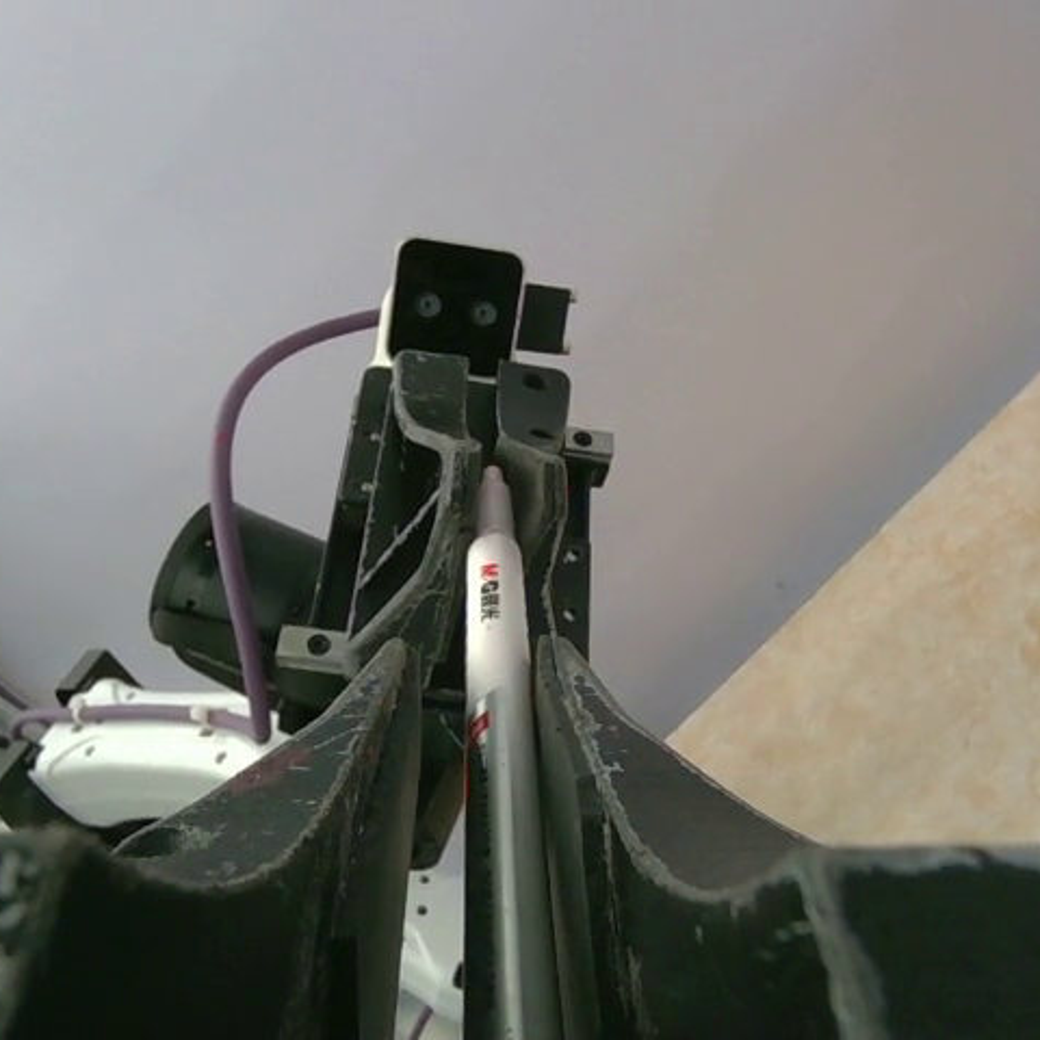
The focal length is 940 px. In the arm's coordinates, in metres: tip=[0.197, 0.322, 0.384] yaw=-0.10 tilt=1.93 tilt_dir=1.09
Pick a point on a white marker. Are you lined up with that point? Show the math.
White marker: at (501, 724)
Going straight down, the gripper lands at: (480, 655)
Gap right in the image ≈ 0.003 m
Gap up in the image ≈ -0.020 m
Image right, in the arm's axes = (cos(yaw), sin(yaw)) = (cos(-0.10), sin(-0.10)) = (0.995, -0.100)
Image up, in the arm's axes = (-sin(yaw), cos(yaw)) = (0.100, 0.995)
Move = gap right · image right + gap up · image up = 0.003 · (0.995, -0.100) + (-0.020) · (0.100, 0.995) = (0.001, -0.020) m
Goal = tip + move = (0.197, 0.322) + (0.001, -0.020) = (0.198, 0.302) m
Distance to move = √(0.001² + (-0.020)²) = 0.02002 m
Lined up (within 0.02 m)? 0.02002 ≥ 0.02, so no
